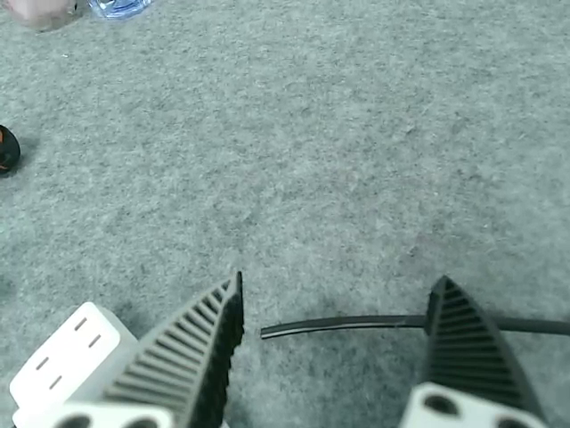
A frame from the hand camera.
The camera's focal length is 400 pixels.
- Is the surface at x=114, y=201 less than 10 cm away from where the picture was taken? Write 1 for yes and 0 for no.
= 0
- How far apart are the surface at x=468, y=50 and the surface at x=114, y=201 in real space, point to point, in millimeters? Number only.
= 261
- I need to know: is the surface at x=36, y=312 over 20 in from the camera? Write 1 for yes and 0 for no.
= 0
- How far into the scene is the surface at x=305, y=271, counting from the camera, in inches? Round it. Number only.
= 8
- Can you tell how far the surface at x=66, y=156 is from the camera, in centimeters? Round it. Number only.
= 28
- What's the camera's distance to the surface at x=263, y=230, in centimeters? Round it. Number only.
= 22
